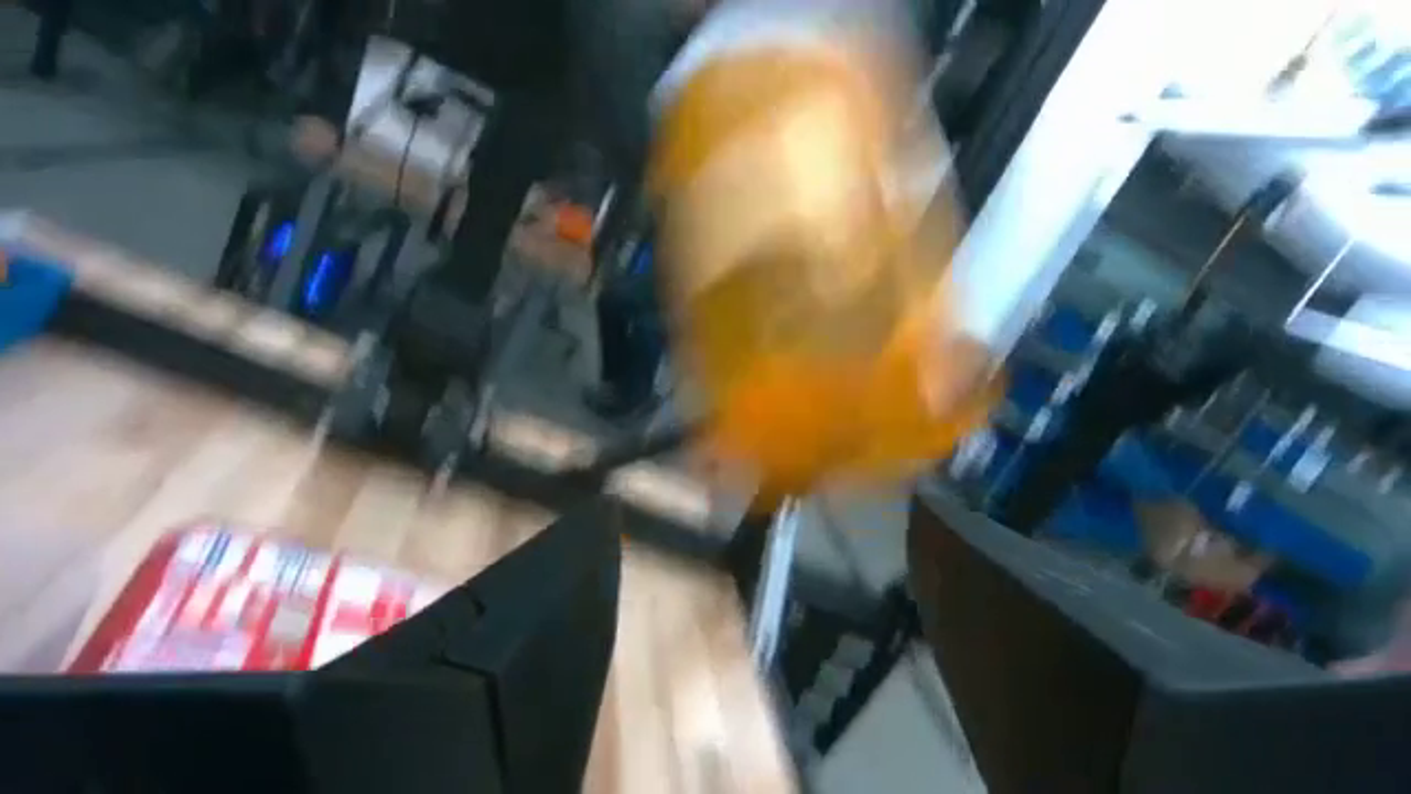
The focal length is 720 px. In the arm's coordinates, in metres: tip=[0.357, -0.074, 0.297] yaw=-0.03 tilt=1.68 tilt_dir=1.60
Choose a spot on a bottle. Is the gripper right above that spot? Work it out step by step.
Bottle: at (805, 263)
Spot straight below the gripper: (775, 528)
Gap right in the image ~ -0.014 m (measured in the arm's xy plane; from this camera angle, the point appears right of the landing spot)
Gap up in the image ~ 0.007 m
Image right, in the arm's axes = (cos(yaw), sin(yaw)) = (cos(-0.03), sin(-0.03)) = (1.000, -0.030)
Image up, in the arm's axes = (-sin(yaw), cos(yaw)) = (0.030, 1.000)
Move = gap right * image right + gap up * image up = -0.014 * (1.000, -0.030) + 0.007 * (0.030, 1.000) = (-0.014, 0.007) m
Goal = tip + move = (0.357, -0.074) + (-0.014, 0.007) = (0.343, -0.067) m
Distance to move = sqrt((-0.014)**2 + 0.007**2) = 0.016 m
Lined up (within 0.02 m)? 0.016 < 0.02, so yes
